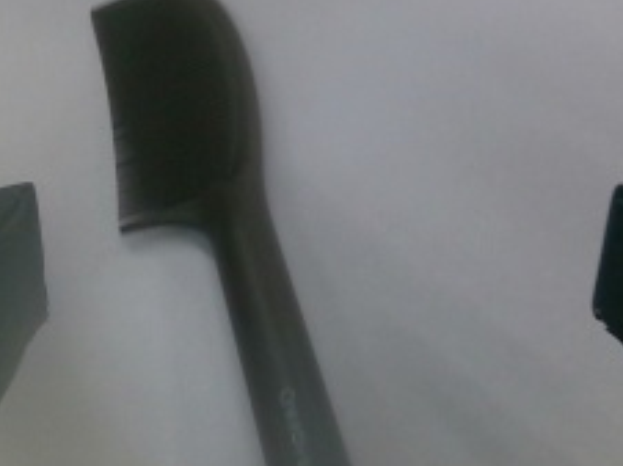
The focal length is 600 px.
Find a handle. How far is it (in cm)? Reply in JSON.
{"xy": [301, 448], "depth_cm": 13.9}
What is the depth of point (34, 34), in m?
0.243
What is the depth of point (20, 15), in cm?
25.0
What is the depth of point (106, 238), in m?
0.189
